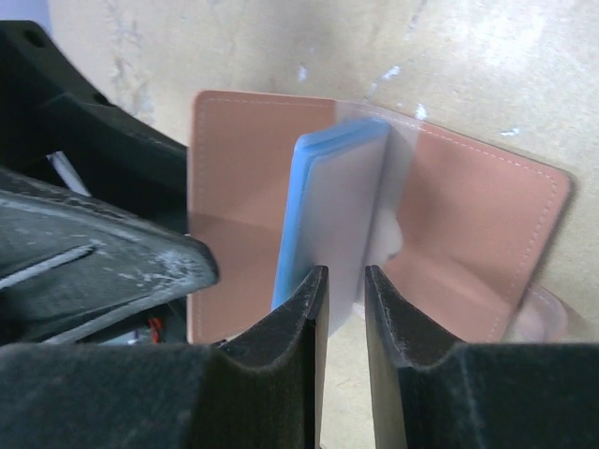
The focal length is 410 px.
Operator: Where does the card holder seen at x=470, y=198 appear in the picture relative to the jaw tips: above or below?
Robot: above
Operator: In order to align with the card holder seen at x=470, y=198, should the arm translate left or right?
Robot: right
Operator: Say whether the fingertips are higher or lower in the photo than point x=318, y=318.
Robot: higher
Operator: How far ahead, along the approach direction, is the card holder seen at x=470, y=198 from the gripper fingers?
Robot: 0.025 metres
